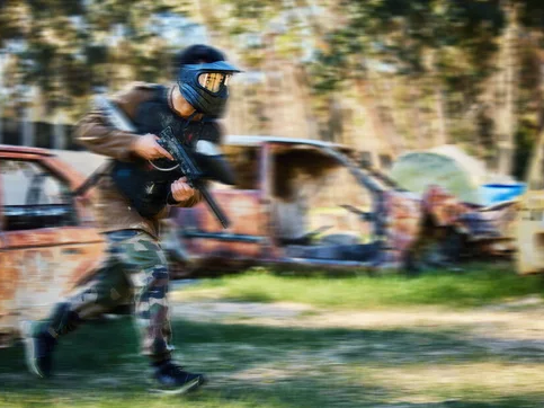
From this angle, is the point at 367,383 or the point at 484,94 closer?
the point at 367,383

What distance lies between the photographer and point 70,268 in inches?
230

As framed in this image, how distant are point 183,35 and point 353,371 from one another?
1356 cm

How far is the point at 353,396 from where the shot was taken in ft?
15.4

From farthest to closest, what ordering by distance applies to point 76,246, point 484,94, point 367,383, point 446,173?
1. point 484,94
2. point 446,173
3. point 76,246
4. point 367,383

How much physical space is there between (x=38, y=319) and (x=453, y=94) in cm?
1517

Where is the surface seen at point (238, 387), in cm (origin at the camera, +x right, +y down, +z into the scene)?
(-18, 96, 490)

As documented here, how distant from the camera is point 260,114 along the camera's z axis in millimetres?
22222

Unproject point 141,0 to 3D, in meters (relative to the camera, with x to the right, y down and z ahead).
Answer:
(-2.35, -3.66, 16.75)

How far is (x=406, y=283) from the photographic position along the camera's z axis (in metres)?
8.90

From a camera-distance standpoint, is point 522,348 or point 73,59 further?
point 73,59

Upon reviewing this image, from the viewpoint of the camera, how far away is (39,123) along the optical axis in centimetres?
1769

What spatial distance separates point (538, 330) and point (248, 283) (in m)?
3.33

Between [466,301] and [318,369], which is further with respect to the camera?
[466,301]

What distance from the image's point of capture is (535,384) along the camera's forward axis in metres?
4.87

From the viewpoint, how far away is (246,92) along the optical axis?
2241 centimetres

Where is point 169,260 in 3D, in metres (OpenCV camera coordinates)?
(-1.16, 0.64, 10.54)

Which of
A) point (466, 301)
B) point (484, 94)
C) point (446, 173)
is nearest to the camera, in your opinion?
point (466, 301)

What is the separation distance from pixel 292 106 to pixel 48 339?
646 inches

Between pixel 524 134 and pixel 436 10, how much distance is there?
7.18 m

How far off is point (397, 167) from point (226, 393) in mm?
9632

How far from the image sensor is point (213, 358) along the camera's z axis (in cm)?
575

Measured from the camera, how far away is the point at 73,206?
6.24 m
